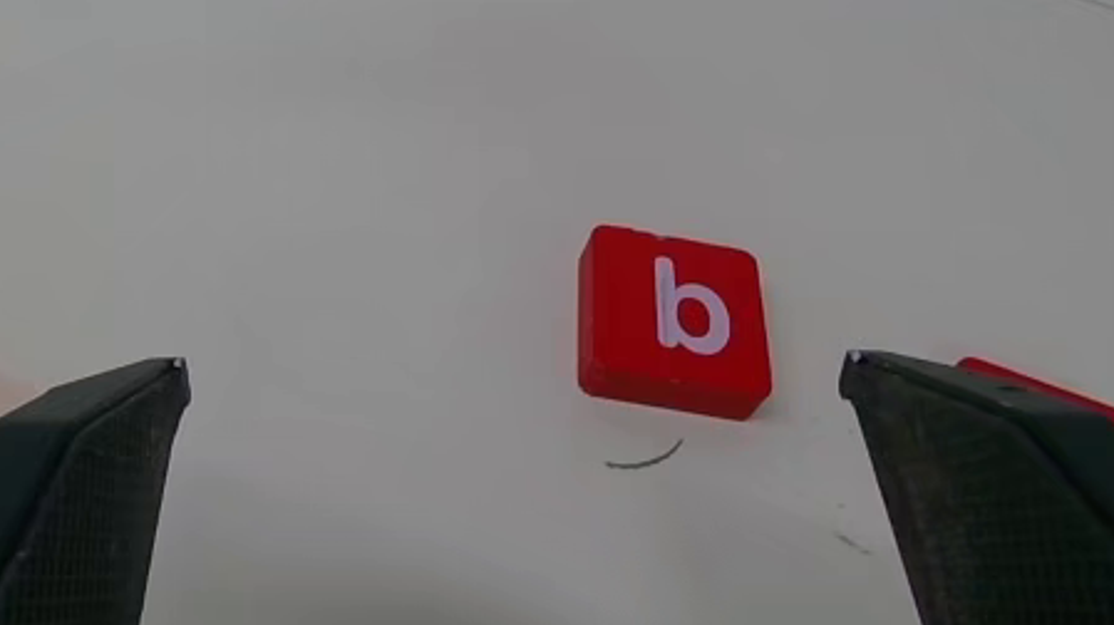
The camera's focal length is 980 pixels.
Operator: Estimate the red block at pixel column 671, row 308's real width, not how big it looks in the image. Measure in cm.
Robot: 3.6 centimeters.
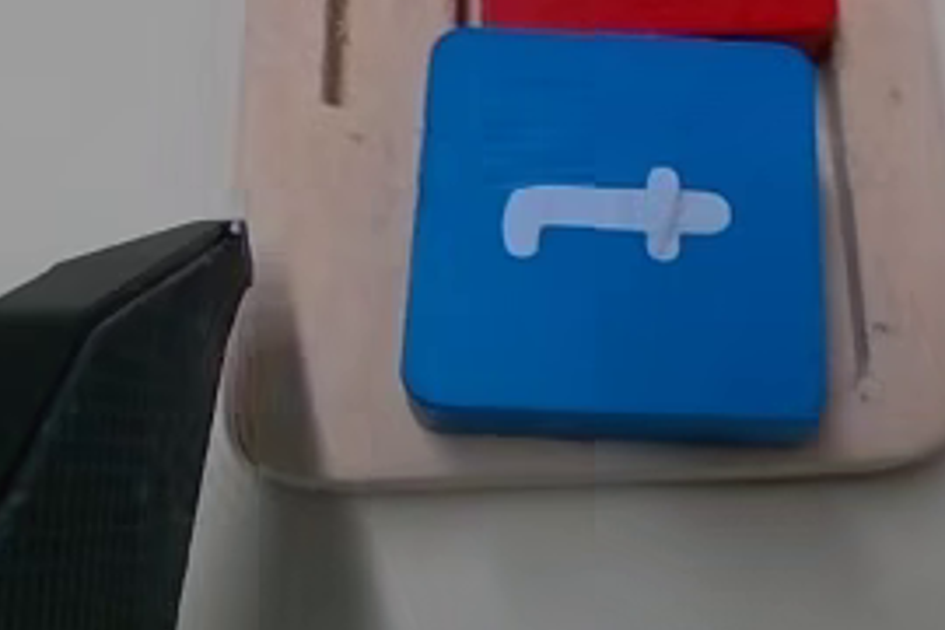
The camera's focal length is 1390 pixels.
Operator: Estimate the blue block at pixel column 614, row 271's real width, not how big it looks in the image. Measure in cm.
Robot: 3.2 centimeters.
